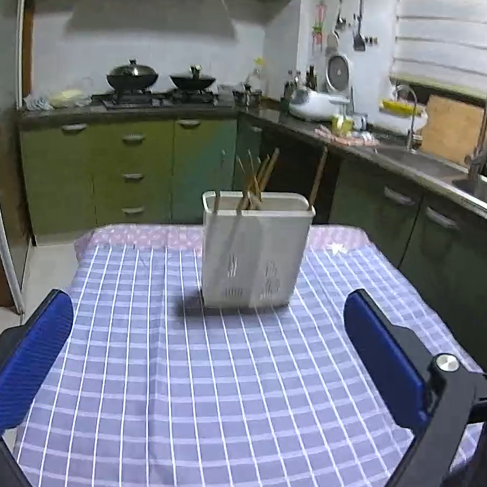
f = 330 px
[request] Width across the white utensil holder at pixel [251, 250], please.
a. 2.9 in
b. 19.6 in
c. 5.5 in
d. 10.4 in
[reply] c. 5.5 in
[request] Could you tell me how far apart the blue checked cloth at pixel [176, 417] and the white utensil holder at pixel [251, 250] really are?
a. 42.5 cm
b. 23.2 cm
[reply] b. 23.2 cm
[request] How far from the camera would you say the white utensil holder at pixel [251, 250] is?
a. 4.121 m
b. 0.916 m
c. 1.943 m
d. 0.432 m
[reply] d. 0.432 m
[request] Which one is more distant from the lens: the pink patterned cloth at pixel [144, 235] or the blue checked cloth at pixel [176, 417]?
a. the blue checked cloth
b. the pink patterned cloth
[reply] b. the pink patterned cloth
